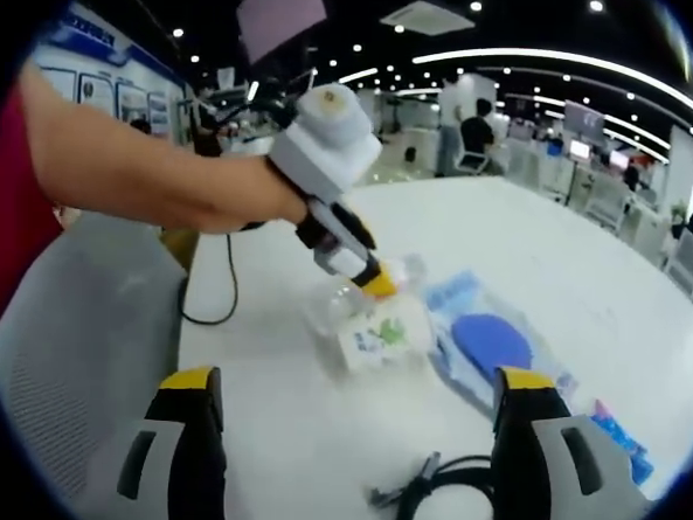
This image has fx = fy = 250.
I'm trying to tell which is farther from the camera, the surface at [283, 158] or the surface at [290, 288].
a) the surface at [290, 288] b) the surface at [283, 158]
a
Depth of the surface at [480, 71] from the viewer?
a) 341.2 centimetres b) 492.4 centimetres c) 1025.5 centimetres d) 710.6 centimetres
a
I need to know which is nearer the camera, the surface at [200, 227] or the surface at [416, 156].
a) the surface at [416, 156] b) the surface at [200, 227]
b
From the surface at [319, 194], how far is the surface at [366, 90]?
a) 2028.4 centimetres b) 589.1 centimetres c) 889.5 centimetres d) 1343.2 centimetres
b
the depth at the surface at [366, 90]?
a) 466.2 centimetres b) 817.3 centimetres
a
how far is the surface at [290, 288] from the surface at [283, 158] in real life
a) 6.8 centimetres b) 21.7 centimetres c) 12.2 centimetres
b
